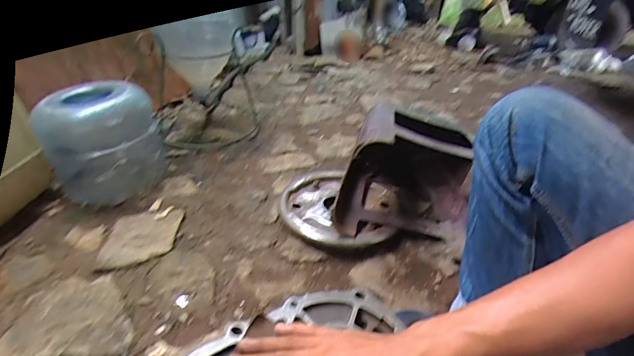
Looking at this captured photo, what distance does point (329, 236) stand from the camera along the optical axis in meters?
0.796

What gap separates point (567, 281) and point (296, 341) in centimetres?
24.2

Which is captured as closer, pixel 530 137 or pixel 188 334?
pixel 530 137

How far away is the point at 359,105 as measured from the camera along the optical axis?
4.847 feet

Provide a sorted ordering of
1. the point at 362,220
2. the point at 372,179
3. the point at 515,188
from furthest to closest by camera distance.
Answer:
the point at 372,179 > the point at 362,220 > the point at 515,188

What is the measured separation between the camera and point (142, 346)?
63.5 centimetres

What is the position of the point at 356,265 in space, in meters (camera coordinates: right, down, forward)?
(0.085, 0.187, 0.805)

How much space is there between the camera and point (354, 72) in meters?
1.672

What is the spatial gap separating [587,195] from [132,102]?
2.770 feet

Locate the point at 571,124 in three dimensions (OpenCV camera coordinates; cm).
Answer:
(26.5, -5.5, 39.2)

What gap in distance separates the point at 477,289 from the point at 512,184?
153 mm

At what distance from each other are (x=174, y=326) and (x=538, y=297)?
582 millimetres

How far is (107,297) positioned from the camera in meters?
0.673

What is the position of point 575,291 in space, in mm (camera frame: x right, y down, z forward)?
(213, 93, 310)

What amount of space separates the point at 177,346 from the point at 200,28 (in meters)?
0.822

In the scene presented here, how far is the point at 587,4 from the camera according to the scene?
4.423 feet

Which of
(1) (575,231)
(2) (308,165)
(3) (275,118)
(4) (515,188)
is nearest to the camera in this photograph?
(1) (575,231)

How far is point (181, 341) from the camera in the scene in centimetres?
64.6

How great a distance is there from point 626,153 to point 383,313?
296 mm

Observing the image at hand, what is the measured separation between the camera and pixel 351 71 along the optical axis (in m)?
1.672

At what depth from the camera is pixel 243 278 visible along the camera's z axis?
0.754 meters

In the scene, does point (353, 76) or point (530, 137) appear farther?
point (353, 76)

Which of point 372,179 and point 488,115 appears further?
point 372,179
